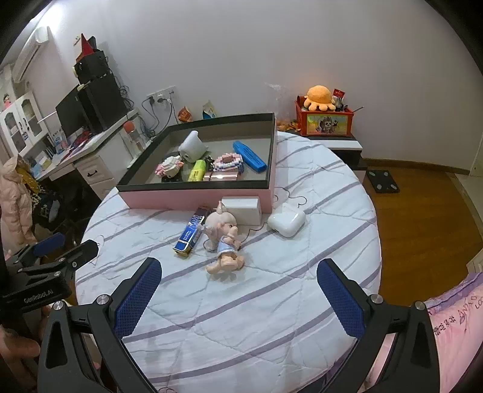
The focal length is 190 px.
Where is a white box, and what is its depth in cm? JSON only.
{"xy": [245, 209], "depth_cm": 23.4}
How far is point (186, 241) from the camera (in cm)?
24.4
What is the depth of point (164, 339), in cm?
16.4
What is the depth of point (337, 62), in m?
0.762
